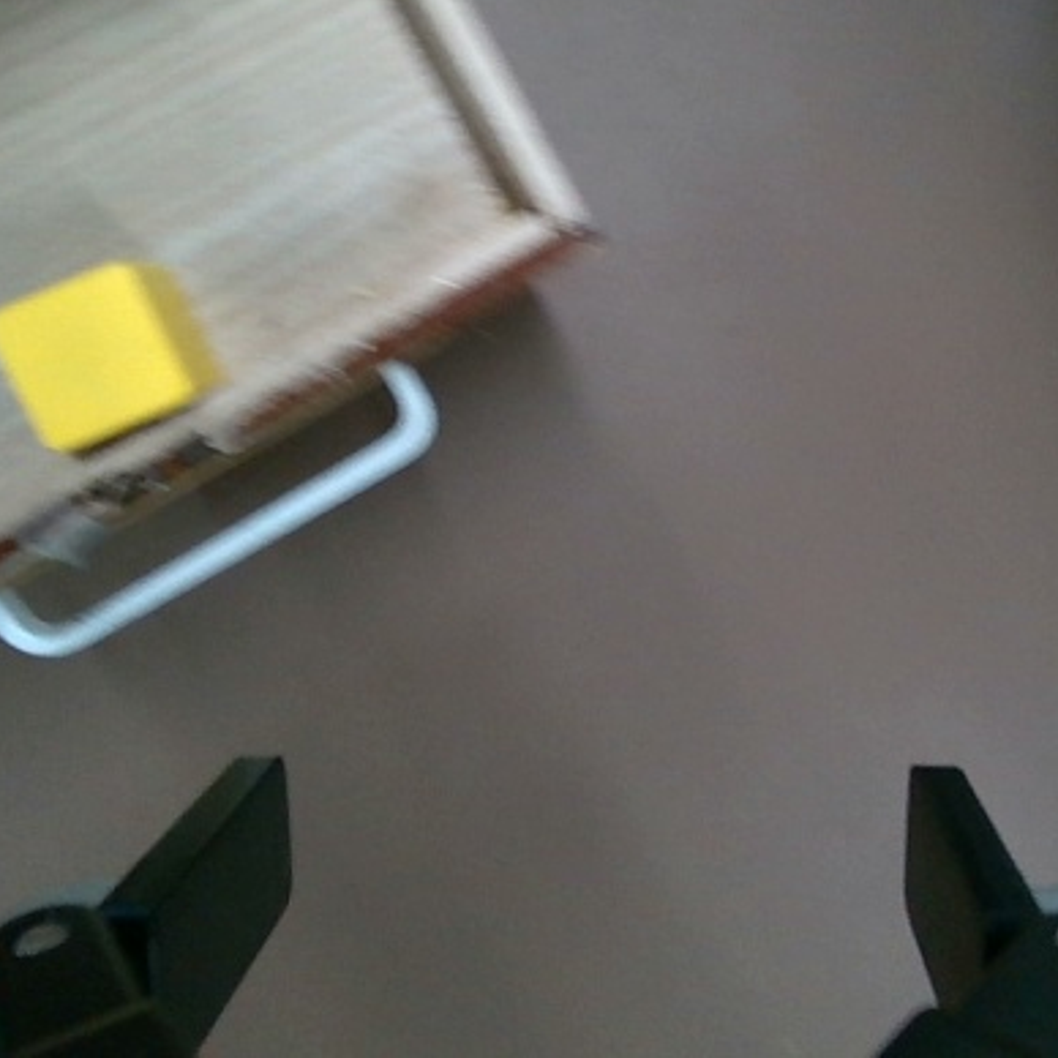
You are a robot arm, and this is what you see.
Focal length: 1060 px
Input: Once the picture is rotated 180 degrees, which would have the larger top-origin y pixel value, the white handle @ (44,636) or the yellow block @ (104,350)?
Output: the yellow block
Input: To set a sponge in the same half of the image as the yellow block @ (104,350), should the robot put it in the left or right half?
Output: left
Input: If the photo is revealed on screen with a downward wipe, which of the white handle @ (44,636) or the yellow block @ (104,350) shows up first?
Output: the yellow block
